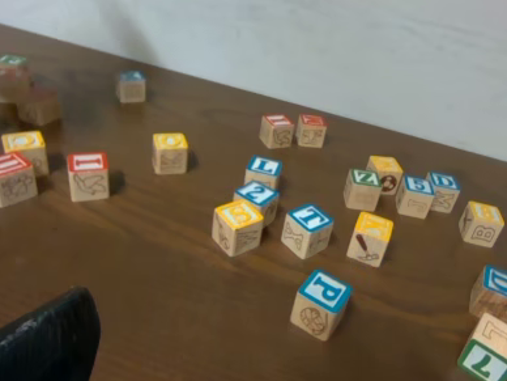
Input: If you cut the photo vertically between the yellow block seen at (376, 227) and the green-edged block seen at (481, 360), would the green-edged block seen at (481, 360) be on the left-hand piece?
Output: no
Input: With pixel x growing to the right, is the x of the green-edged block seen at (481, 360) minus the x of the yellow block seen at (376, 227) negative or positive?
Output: positive
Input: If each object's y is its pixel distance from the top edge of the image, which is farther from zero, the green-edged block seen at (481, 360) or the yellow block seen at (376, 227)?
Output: the green-edged block
